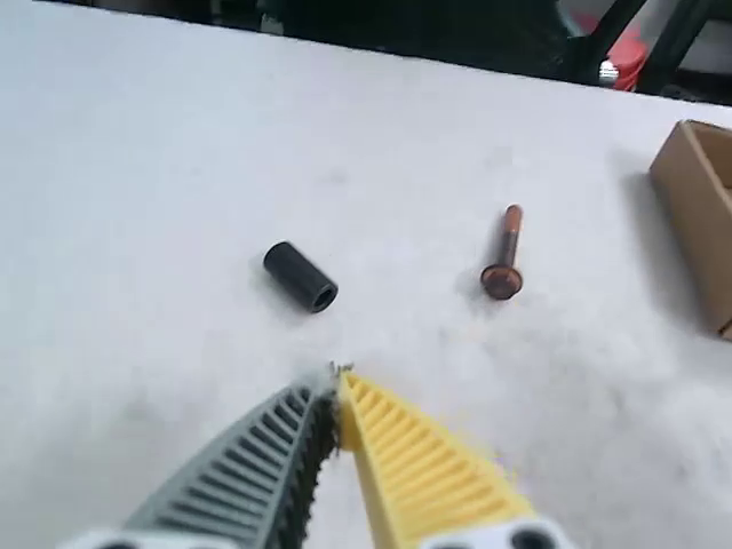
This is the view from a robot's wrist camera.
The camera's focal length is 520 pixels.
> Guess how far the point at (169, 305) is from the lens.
about 24 cm
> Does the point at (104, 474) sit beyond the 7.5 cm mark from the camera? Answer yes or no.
yes
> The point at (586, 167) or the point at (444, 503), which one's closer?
the point at (444, 503)
